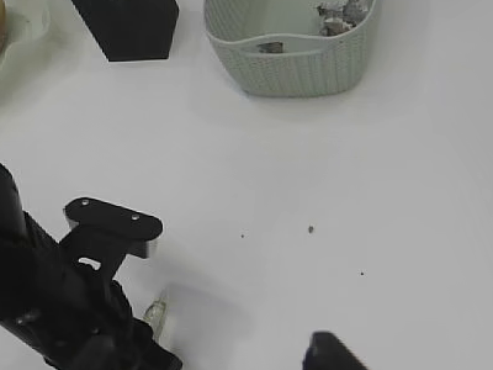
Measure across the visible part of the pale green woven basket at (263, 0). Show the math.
Real span ≈ 15.0 cm
Edges: (205, 24), (376, 24)
Apparent span = 376 - 205 = 171 px
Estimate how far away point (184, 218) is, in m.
0.559
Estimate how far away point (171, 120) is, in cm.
61.5
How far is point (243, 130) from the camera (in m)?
0.585
